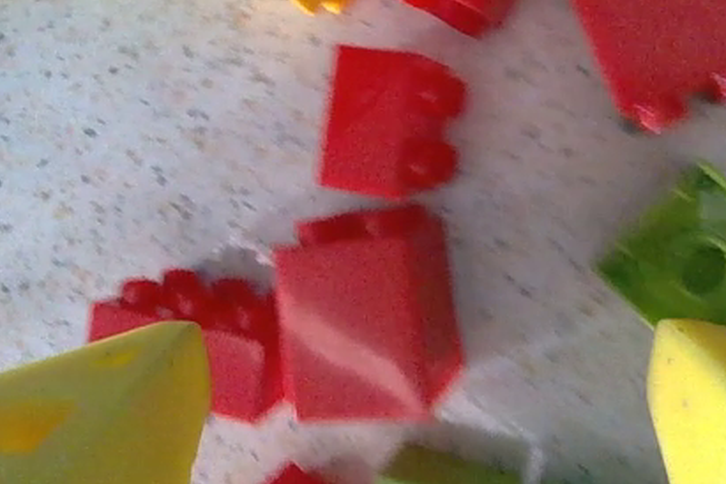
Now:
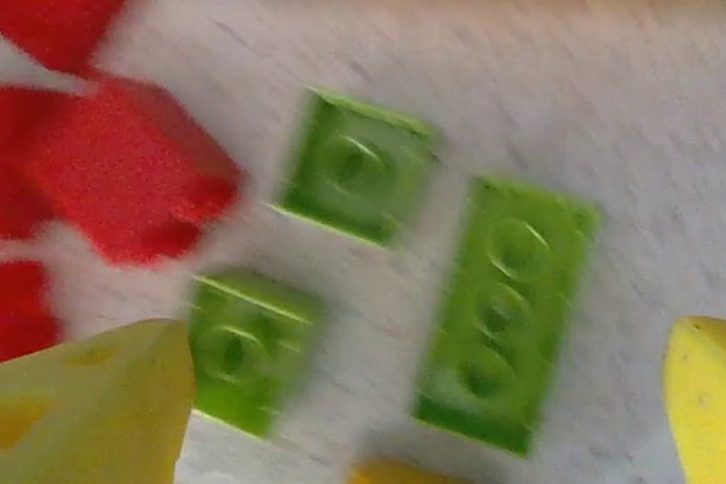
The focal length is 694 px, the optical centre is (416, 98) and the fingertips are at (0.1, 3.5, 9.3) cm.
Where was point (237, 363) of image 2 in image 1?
[711, 284]
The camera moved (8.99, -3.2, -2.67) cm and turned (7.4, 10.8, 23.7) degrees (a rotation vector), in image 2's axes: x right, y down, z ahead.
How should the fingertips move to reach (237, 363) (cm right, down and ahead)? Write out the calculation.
Match in image 1: (711, 284)
Lens distortion: small
Without the rotation = (711, 284) rotated by (-7.4, -10.8, -23.7) degrees = (641, 259)
Parallax in x = 641 - 237 = 404 px
Pixels from centre = 641 - 416 = 225 px
Depth = (focal length * move right - pixels from centre * move ahead) / parallax = (694 * 8.99 - 225 * (-2.67)) / 404 = (6239.06 - (-600.75)) / 404 = 6839.81 / 404 = 16.9 cm
Right of the camera = (x - centre x) * depth / focal length = (237 - 416) * 16.9 / 694 = -4.4 cm
Down from the camera = (y - centre y) * depth / focal length = (363 - 98) * 16.9 / 694 = 6.5 cm
From the fingertips = (right, down, depth) - fingertips = (-4.4, 6.5, 16.9) - (0.1, 3.5, 9.3) = (-4.5, 3.0, 7.6) cm
Between the fingers? no
